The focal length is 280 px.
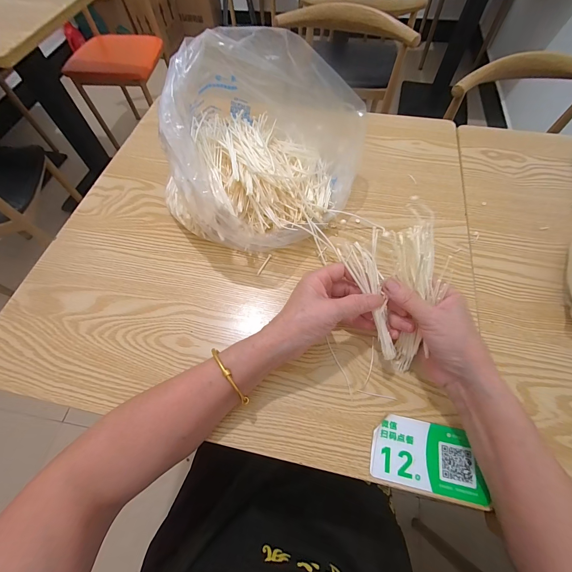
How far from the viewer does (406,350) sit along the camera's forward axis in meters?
0.306

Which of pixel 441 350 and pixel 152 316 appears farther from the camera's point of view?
pixel 152 316

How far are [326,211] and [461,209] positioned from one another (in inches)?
8.36

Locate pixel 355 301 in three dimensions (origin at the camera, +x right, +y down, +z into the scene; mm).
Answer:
(70, 16, 283)

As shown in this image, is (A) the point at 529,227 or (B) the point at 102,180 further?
(B) the point at 102,180

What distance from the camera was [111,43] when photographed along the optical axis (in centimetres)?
142.3

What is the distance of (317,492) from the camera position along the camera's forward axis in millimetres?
435

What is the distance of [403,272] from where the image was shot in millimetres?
288

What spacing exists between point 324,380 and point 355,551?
0.939 ft

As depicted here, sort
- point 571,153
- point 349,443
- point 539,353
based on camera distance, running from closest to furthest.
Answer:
point 349,443 < point 539,353 < point 571,153

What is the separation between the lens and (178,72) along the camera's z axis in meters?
0.300

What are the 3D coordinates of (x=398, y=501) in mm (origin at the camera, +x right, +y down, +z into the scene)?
(337, 643, 843)

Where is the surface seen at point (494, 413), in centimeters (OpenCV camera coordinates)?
(17.3, 10.6, 23.4)

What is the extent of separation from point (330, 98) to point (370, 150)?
0.412 feet

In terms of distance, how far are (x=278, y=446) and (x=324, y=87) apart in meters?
0.453

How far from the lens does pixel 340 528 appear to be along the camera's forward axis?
1.359 feet

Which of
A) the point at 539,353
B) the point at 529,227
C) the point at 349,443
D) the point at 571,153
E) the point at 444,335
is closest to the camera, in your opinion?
the point at 444,335

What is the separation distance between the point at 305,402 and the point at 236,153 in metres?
0.311

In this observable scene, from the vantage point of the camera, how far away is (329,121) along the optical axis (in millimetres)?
423

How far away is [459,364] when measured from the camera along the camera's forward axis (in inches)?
9.72

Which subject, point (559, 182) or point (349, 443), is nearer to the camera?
point (349, 443)

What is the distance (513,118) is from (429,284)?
181.0 cm

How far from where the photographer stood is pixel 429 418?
29.6 cm
